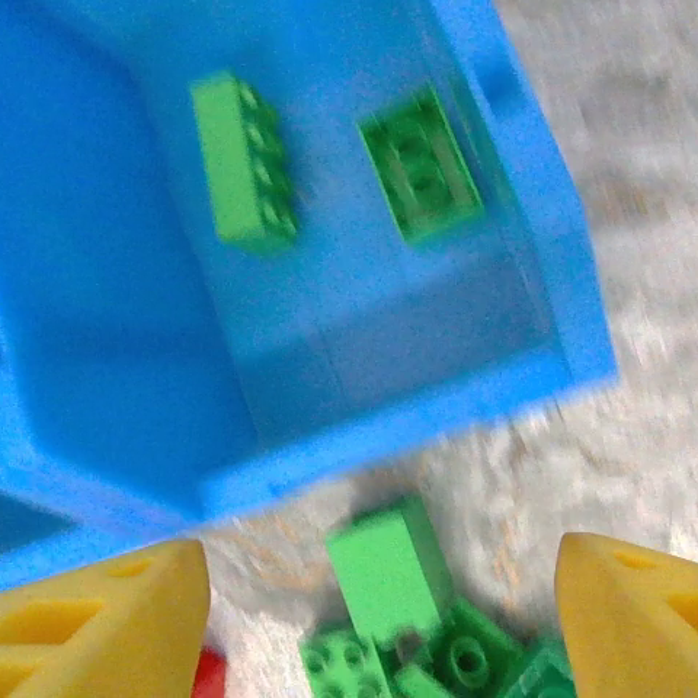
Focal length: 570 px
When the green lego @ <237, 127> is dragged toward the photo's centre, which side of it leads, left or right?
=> right
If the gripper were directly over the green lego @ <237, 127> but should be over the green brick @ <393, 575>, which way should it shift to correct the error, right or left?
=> right
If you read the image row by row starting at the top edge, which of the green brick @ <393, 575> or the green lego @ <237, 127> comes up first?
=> the green lego
